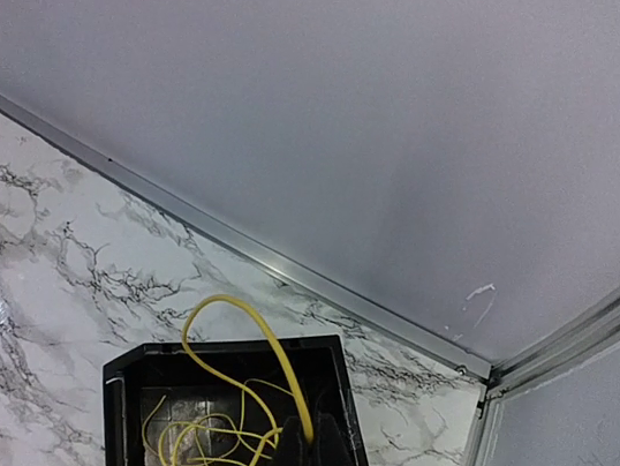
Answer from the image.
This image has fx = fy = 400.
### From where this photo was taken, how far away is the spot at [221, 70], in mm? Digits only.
295

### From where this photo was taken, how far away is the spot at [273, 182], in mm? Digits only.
357

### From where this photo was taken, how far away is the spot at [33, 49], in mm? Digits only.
361

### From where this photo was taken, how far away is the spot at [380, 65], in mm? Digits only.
243

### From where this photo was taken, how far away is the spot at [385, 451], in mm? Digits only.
312

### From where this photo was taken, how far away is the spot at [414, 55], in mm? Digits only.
229

